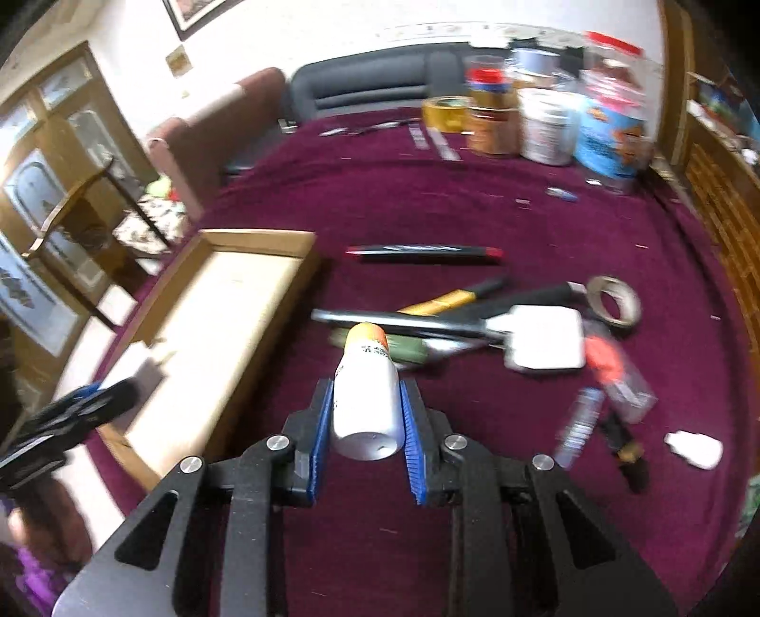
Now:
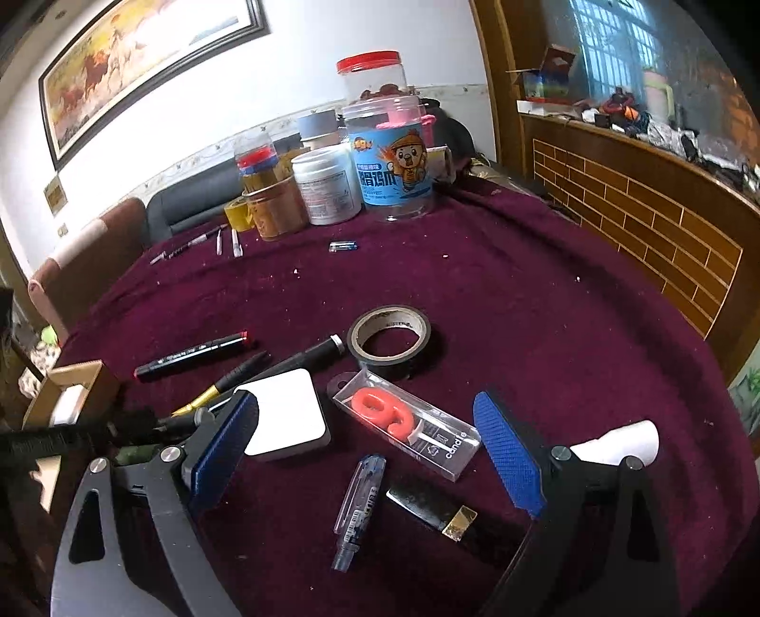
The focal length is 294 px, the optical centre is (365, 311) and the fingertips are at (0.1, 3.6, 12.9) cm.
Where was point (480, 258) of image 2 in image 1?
[662, 261]
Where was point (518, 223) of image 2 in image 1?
[689, 242]
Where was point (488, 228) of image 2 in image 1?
[668, 234]
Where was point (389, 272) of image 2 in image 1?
[603, 240]
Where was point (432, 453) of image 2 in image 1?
[629, 400]
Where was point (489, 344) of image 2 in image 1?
[661, 336]
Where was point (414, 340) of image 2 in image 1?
[626, 312]
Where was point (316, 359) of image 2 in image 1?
[561, 298]
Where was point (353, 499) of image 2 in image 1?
[580, 416]
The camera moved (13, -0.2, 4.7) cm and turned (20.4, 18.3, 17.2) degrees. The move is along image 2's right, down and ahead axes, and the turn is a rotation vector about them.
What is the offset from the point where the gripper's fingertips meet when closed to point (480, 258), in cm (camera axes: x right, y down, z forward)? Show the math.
In image 1: (662, 261)
Lens distortion: too large to triangulate
Estimated depth ~ 27.2 cm
Right of the camera ~ 11.4 cm
Down from the camera ~ -5.2 cm
From the fingertips = (right, down, depth) - fingertips = (11.4, -5.2, 27.2) - (0.1, 3.6, 12.9) = (11.3, -8.8, 14.3) cm
Between the fingers? no
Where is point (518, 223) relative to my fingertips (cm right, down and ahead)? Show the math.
In image 1: (689, 242)
Lens distortion: too large to triangulate
Estimated depth ~ 27.8 cm
Right of the camera ~ 16.7 cm
Down from the camera ~ -9.6 cm
From the fingertips = (right, down, depth) - fingertips = (16.7, -9.6, 27.8) - (0.1, 3.6, 12.9) = (16.6, -13.2, 14.9) cm
Between the fingers? no
